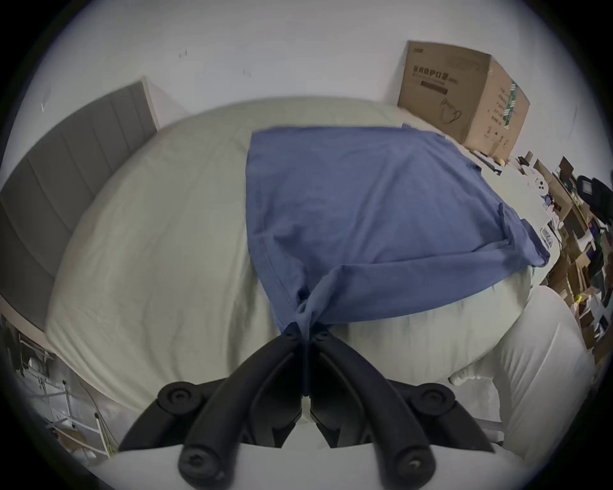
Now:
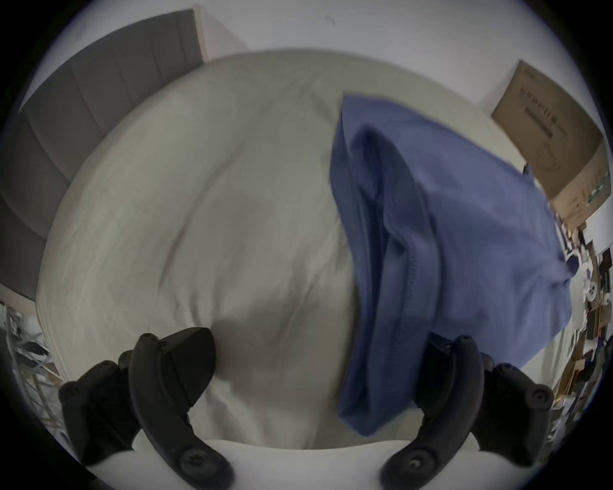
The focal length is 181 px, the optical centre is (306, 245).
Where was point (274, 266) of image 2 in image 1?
[231, 208]
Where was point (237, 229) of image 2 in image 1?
[213, 203]
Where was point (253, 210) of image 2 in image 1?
[219, 195]
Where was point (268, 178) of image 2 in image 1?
[224, 183]
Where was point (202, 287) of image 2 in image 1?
[199, 225]
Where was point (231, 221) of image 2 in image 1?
[210, 201]
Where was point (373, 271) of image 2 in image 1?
[272, 195]
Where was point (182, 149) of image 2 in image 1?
[173, 185]
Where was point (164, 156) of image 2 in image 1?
[162, 191]
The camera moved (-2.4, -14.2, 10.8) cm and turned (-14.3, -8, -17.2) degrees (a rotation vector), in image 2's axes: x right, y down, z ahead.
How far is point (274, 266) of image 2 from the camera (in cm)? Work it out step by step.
In image 1: (231, 208)
Lens distortion: small
Without the rotation = (231, 208) rotated by (14.3, 8, 17.2) degrees = (275, 142)
Shift in y = 142 - 266 = -124 px
Pixels from centre = 142 - 245 = -103 px
Depth = (focal length * move down - pixels from centre * move ahead) / shift = (181 * (-14.2) - (-103) * 10.8) / (-124) = (-2570.2 - (-1112.4)) / (-124) = -1457.8 / (-124) = 11.8 cm
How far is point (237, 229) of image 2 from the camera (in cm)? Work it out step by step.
In image 1: (213, 203)
Lens distortion: too large to triangulate
Depth: about 11.8 cm
